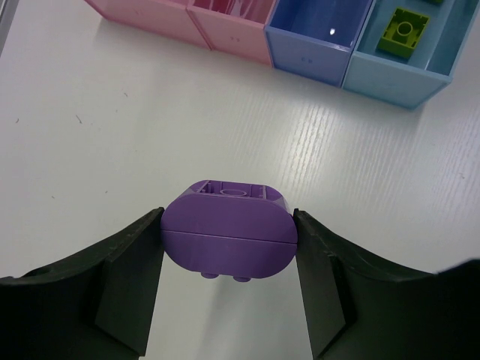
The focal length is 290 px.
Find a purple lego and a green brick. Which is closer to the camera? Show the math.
Purple lego: at (234, 229), depth ~ 13.0 cm
Green brick: at (403, 31), depth ~ 27.4 cm
Comparison: 13.0 < 27.4
Answer: purple lego
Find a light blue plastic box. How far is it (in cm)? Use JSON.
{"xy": [380, 75], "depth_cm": 24.2}
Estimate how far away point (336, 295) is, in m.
0.08
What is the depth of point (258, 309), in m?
0.30
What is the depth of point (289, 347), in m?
0.29
